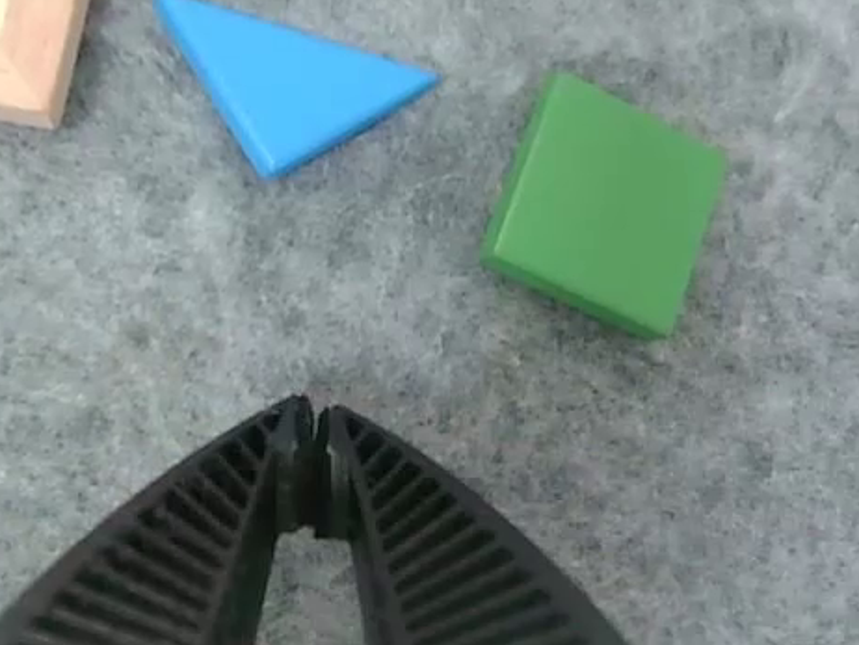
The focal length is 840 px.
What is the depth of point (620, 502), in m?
0.149
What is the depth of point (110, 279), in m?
0.136
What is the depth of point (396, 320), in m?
0.145
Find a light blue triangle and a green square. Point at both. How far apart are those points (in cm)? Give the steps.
Light blue triangle: pixel (290, 88), depth ≈ 13.7 cm
Green square: pixel (607, 205), depth ≈ 14.4 cm
Offset across the image ≈ 5.7 cm
Depth offset = 14.4 - 13.7 = 0.7 cm
Distance = √(offset across the image² + depth offset²) = √(5.7² + 0.7²) = 5.7 cm
